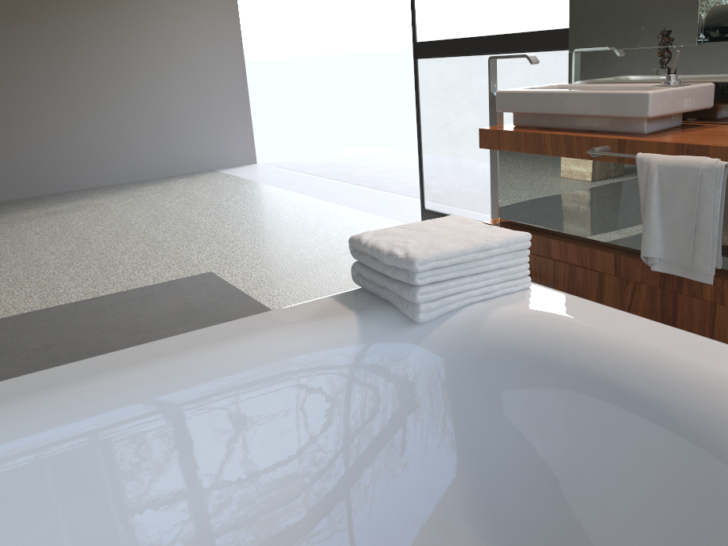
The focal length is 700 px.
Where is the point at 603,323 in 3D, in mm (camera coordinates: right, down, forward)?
(464, 97, 1347)

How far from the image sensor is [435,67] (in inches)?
261

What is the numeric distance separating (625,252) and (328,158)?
17.7 feet

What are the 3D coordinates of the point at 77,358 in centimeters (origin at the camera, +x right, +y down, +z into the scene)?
(-110, 33, 270)

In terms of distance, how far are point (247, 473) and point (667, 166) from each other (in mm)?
1534

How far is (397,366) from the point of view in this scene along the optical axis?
1.46 meters

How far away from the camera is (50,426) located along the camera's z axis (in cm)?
119

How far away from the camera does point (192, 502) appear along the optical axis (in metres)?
1.27

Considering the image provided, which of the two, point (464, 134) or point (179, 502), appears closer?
point (179, 502)

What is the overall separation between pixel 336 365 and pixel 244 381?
194mm

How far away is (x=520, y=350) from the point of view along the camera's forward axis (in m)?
1.38

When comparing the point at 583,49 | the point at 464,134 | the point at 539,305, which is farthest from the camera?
the point at 464,134

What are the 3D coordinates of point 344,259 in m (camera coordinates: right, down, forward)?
(-0.11, -0.07, 3.75)

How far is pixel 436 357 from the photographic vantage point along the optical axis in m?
1.46

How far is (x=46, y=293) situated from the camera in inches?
140

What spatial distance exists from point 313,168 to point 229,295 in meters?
3.84

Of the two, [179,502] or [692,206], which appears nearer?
[179,502]

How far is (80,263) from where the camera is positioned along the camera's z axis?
4058 mm

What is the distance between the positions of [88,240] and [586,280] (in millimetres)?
3344

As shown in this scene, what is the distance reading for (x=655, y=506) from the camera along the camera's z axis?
1.13 meters

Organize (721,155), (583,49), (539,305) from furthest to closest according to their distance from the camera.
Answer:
1. (583,49)
2. (721,155)
3. (539,305)

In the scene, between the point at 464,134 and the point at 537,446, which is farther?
the point at 464,134

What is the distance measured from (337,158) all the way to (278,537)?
21.2 feet
